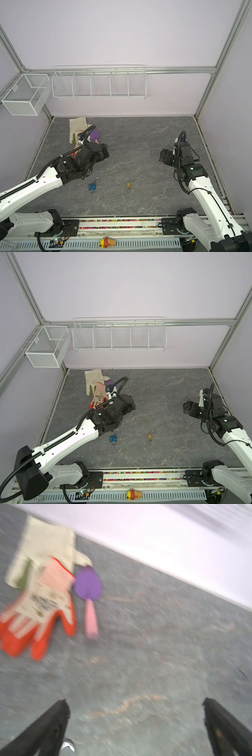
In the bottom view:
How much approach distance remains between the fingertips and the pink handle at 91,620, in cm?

About 23.8 cm along the axis.

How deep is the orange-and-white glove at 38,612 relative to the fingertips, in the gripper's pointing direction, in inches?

Still 8.8 in.

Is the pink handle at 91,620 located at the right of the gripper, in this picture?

nope

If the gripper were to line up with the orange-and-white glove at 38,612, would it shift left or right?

Going by the photo, left.

